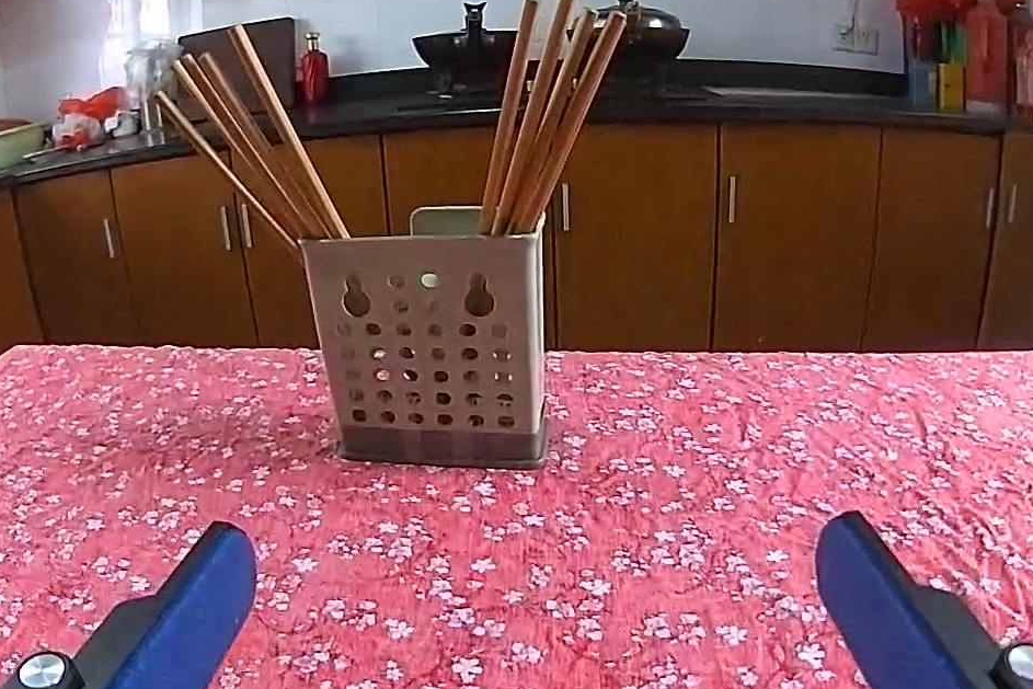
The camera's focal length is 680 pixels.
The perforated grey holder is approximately 5.1 inches in width.
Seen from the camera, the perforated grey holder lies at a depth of 14.4 inches.
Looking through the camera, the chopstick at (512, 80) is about 11.0 inches away.
